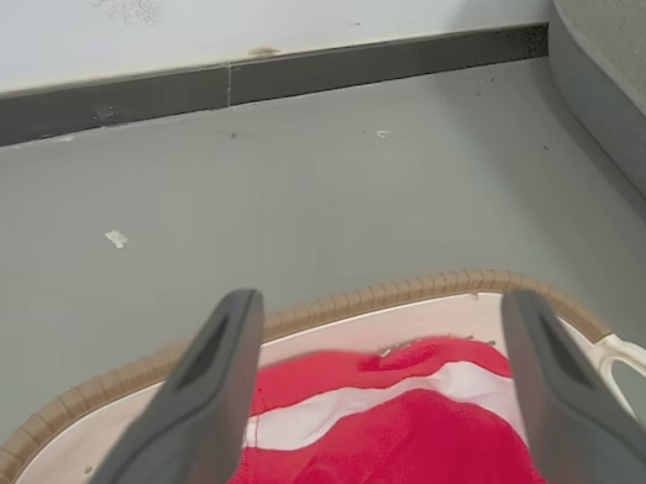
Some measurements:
<question>Is the distance from the camera to pixel (247, 175) greater than the distance to pixel (432, 90)? Answer yes or no.</question>
<answer>No</answer>
<question>Which has more distance from the camera: pixel (289, 474) or pixel (257, 121)?</question>
<answer>Pixel (257, 121)</answer>
<question>How far does the camera sit from pixel (384, 395)?</question>
<answer>32.6 centimetres</answer>
<question>Give an estimate of the distance between pixel (384, 395) and pixel (185, 325).</question>
<answer>14.2 centimetres</answer>
<question>how far between pixel (247, 175) and pixel (257, 121)</question>
<answer>6.0 centimetres</answer>
